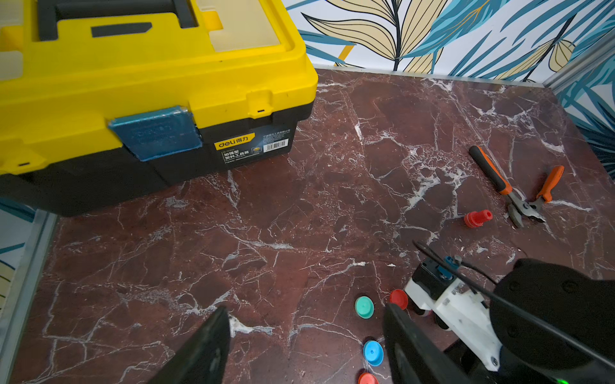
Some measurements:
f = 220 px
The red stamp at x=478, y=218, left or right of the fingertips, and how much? About 30.4 cm right, I think.
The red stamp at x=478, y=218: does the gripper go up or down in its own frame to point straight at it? Go down.
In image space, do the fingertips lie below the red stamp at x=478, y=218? Yes.
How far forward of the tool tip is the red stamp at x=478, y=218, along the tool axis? About 25.9 cm.
